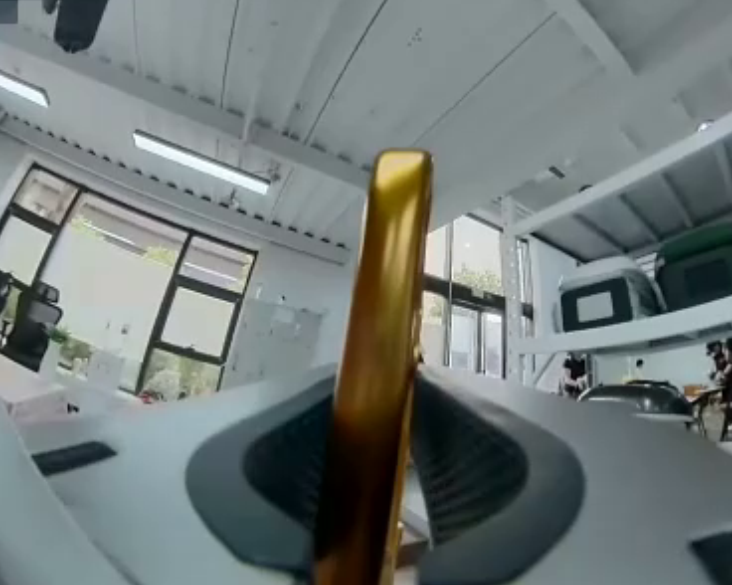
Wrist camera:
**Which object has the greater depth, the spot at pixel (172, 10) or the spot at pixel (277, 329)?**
It would be the spot at pixel (277, 329).

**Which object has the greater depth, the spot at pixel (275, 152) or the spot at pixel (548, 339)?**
It would be the spot at pixel (275, 152).

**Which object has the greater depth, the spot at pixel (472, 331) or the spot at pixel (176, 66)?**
It would be the spot at pixel (472, 331).

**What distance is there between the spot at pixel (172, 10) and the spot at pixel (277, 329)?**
About 2.98 metres.

